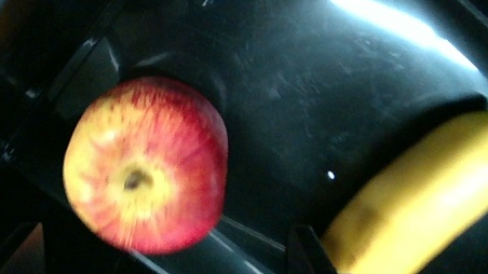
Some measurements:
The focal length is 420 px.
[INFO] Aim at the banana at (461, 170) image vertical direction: Up
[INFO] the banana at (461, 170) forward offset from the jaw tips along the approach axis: 2.1 cm
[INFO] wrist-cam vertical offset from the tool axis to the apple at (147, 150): Up by 4.1 cm
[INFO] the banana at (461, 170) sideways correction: Right by 12.9 cm
